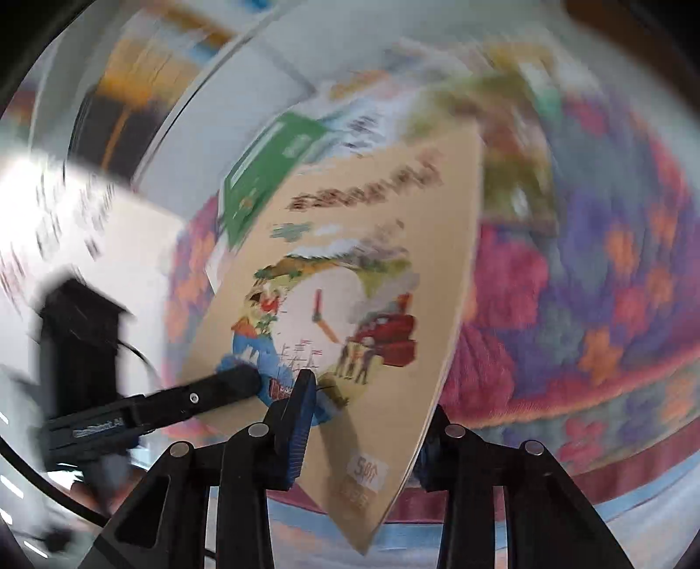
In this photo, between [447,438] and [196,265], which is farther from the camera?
[196,265]

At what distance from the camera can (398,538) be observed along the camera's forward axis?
0.428ft

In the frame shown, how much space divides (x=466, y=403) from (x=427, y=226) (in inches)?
3.79

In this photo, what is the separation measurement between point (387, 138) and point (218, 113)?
39.6cm

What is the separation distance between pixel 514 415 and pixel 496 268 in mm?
82

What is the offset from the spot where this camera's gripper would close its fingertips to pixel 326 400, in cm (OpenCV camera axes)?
(-1.2, 0.4, -1.4)

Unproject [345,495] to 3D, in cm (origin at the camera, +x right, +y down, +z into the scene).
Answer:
(-0.3, 8.4, 10.1)

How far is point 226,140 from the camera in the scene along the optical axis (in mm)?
421

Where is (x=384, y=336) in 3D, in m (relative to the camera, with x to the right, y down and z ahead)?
(0.014, 0.012, 0.118)

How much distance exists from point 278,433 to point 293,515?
0.586 ft

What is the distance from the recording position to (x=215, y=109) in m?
0.349

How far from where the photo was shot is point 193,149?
41.8 centimetres

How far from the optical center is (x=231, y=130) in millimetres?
403

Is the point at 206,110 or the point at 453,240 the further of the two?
the point at 206,110

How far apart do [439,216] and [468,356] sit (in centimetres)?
7.7

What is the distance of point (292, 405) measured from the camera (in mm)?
91

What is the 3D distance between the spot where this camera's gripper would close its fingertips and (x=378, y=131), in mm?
201

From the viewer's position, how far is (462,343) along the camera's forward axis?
14.3cm

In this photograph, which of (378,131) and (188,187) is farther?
(188,187)

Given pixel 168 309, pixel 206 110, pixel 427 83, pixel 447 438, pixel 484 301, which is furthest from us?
pixel 168 309

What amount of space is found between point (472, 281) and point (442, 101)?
160 mm

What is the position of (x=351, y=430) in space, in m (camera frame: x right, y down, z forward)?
(0.000, 0.051, 0.106)

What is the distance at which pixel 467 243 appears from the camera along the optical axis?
0.118 metres

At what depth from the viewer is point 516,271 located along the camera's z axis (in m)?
0.131

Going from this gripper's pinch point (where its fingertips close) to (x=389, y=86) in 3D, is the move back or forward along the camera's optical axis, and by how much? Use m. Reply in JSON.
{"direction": "forward", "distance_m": 0.073}

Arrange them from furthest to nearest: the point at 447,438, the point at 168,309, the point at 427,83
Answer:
the point at 168,309 → the point at 427,83 → the point at 447,438

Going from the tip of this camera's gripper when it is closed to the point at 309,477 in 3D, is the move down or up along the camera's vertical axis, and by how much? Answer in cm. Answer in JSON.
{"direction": "down", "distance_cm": 4.2}
